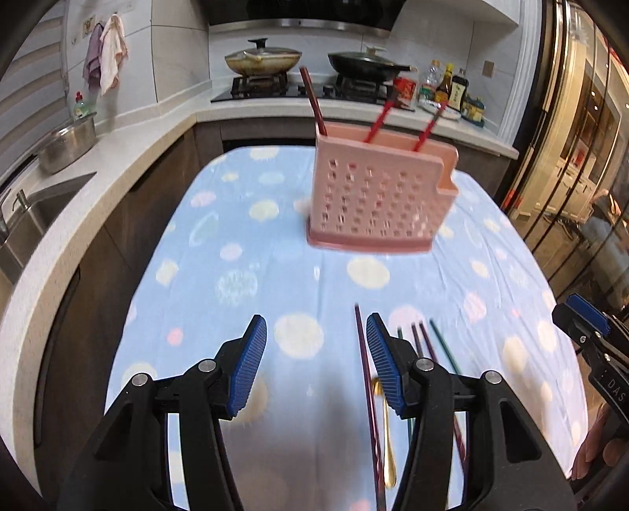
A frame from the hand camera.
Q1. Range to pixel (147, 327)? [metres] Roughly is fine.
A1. Roughly 0.21 metres.

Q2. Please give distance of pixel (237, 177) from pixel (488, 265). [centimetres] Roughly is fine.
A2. Roughly 47 centimetres.

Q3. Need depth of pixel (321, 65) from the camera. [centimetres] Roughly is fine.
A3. Roughly 97 centimetres.

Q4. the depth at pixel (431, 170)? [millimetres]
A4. Roughly 229 millimetres.

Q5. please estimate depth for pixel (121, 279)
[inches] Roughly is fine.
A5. Roughly 14 inches.

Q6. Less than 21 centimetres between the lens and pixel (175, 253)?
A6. No.

